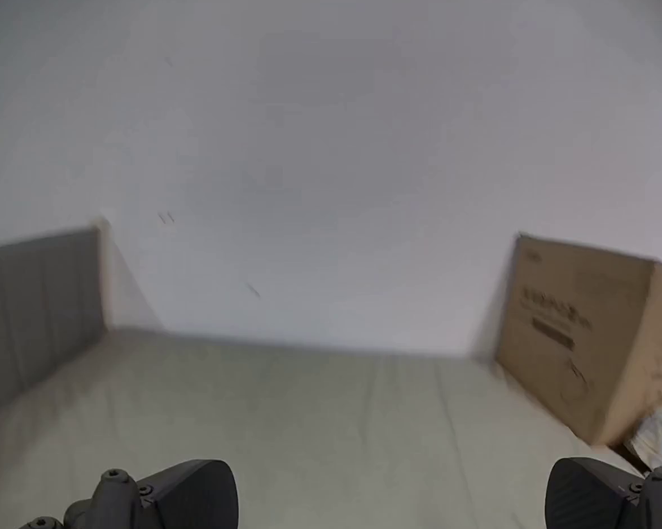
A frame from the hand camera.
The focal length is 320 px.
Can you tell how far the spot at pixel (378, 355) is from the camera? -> 107.4 cm
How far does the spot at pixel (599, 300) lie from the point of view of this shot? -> 62.7 cm
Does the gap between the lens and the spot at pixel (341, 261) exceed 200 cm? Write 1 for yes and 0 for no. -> 0
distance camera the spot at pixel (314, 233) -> 105.4 cm
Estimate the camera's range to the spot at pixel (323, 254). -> 106.4 cm
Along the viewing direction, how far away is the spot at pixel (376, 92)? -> 98.8 cm
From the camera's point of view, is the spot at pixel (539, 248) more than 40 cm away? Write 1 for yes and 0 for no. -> 1
